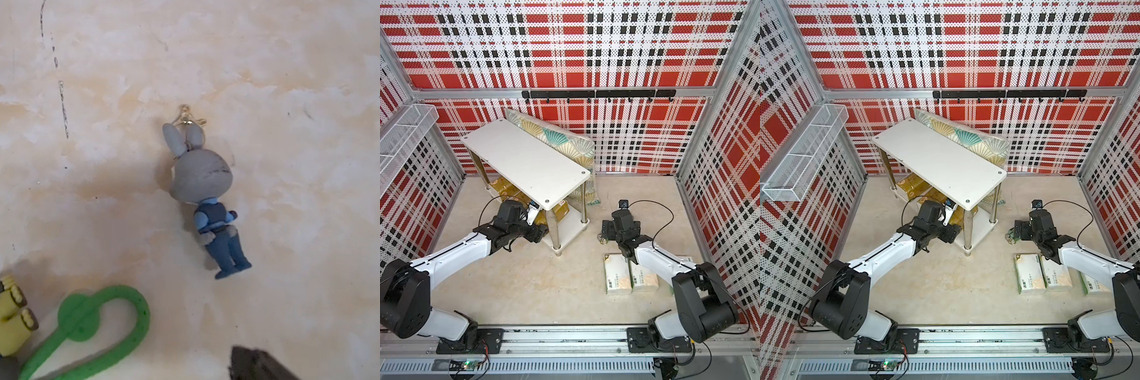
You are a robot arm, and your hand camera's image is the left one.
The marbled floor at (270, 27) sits 30.0 centimeters from the camera.
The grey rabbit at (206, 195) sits 21.2 centimeters from the camera.
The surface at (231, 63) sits 27.9 centimeters from the camera.
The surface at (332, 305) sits 23.2 centimeters from the camera.
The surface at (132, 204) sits 22.1 centimeters from the camera.
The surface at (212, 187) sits 21.1 centimeters from the camera.
